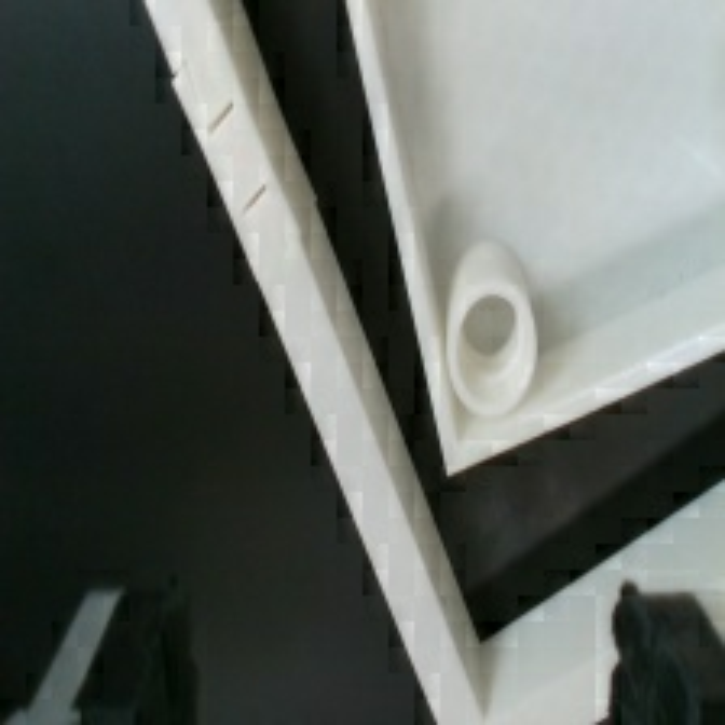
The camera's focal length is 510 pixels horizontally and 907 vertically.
Point to the long white rail, then give the depth in centimetres.
(309,357), 20.5 centimeters
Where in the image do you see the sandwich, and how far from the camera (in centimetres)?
I can't spot any sandwich.
Let me know the depth of the spot at (441,127).
The spot at (441,127) has a depth from the camera of 20.1 centimeters.
What is the true 3D distance from the spot at (59,156) to the spot at (331,72)?
The actual distance between the spot at (59,156) and the spot at (331,72) is close to 12.3 centimeters.
